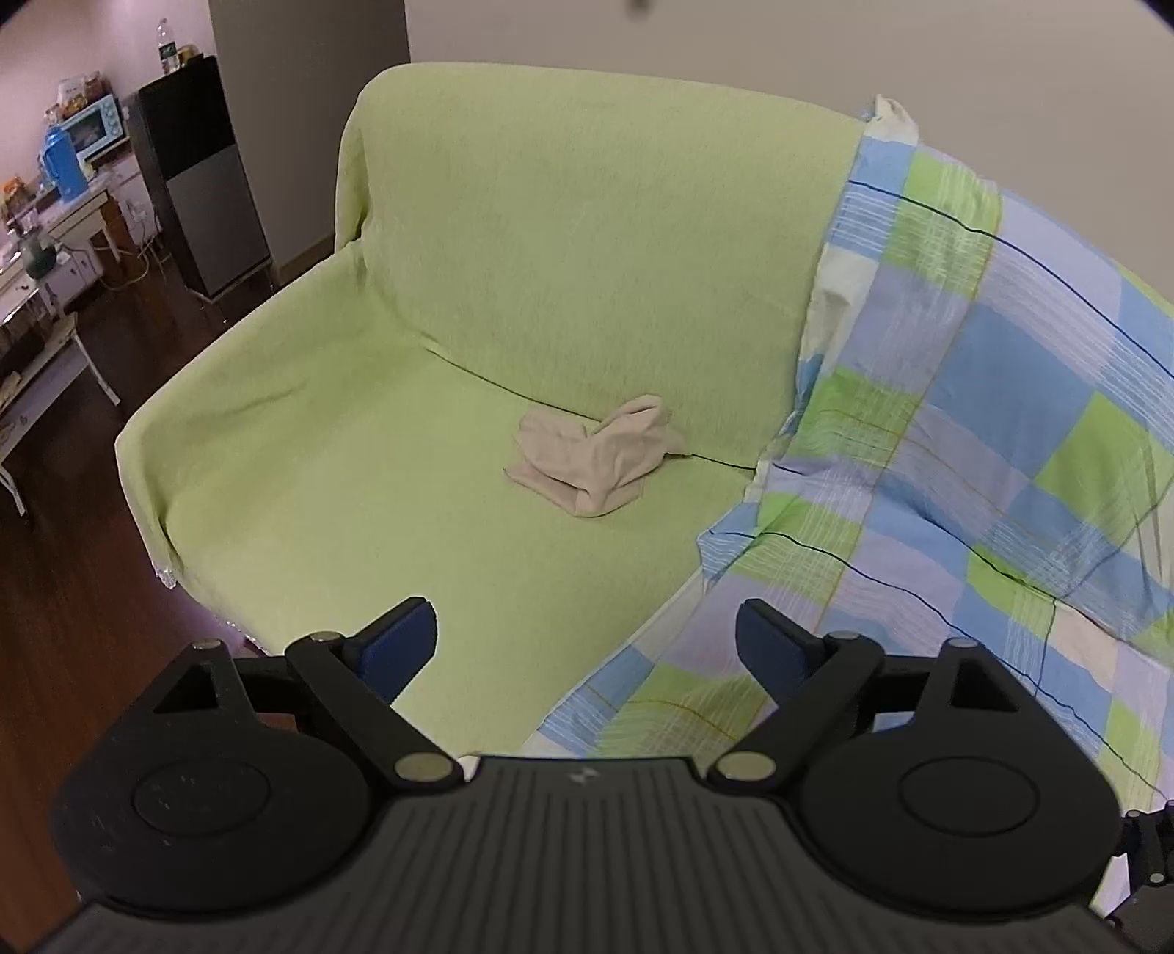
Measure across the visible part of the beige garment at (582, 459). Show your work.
Real size ~ 26.8 cm
Opposite edges: (506, 469), (685, 447)
Size in the image = sqrt((685 - 506)**2 + (469 - 447)**2) = 180 px
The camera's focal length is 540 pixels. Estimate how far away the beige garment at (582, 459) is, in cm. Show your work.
Depth = focal length * real size / size in the image = 540 * 26.8 / 180 = 80.4 cm
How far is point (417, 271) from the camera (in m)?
0.846
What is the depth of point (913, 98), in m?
0.476
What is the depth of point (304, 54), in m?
1.394
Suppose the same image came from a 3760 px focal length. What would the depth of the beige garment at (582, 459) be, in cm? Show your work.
Depth = focal length * real size / size in the image = 3760 * 26.8 / 180 = 559.8 cm
